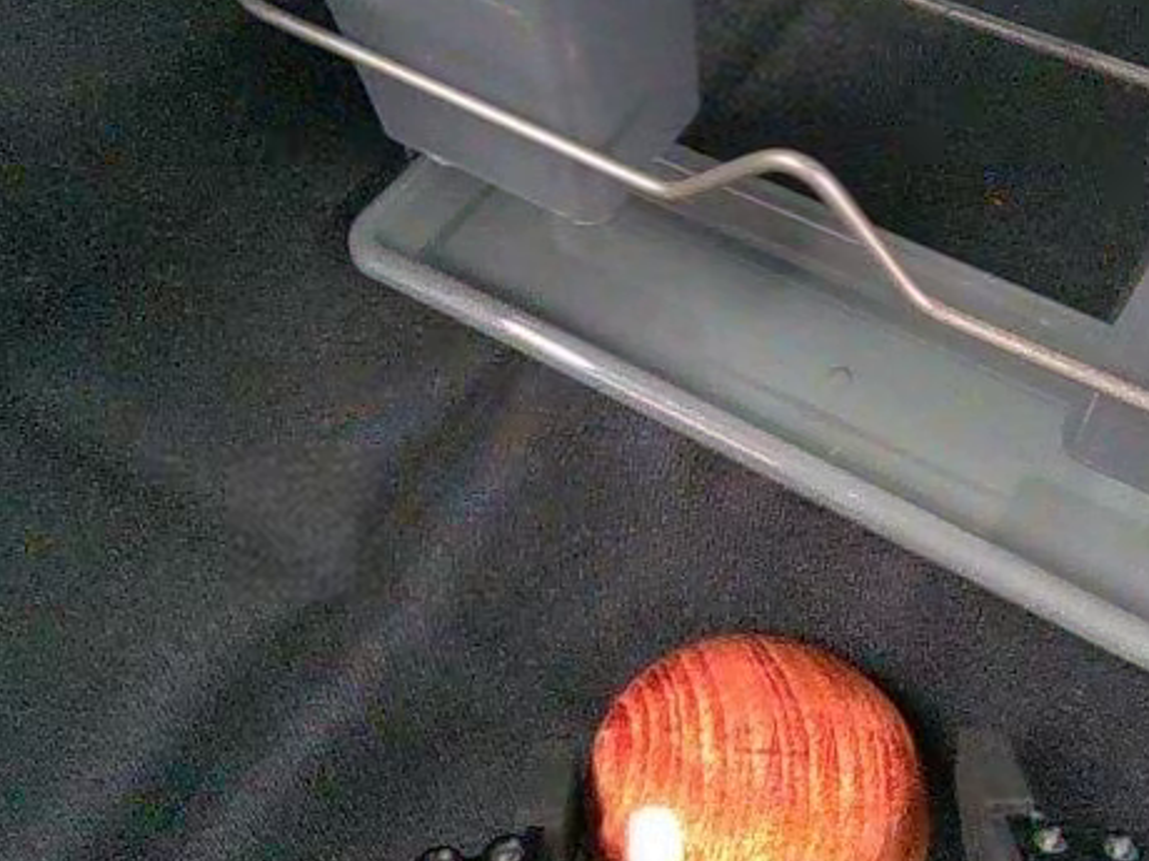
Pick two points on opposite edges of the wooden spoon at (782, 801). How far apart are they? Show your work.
True span ≈ 6.0 cm
Endpoints: (591, 819), (924, 789)
Span in pixels = √((924 − 591)² + (819 − 789)²) = 334 px
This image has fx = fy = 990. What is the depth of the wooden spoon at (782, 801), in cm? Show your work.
Depth = focal length × true span / span in pixels = 990 × 6.0 / 334 = 17.8 cm
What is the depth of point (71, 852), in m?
0.186
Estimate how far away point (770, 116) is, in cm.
27.4
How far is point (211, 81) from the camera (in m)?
0.281
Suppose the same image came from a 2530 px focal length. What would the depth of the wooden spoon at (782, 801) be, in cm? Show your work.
Depth = focal length × true span / span in pixels = 2530 × 6.0 / 334 = 45.4 cm
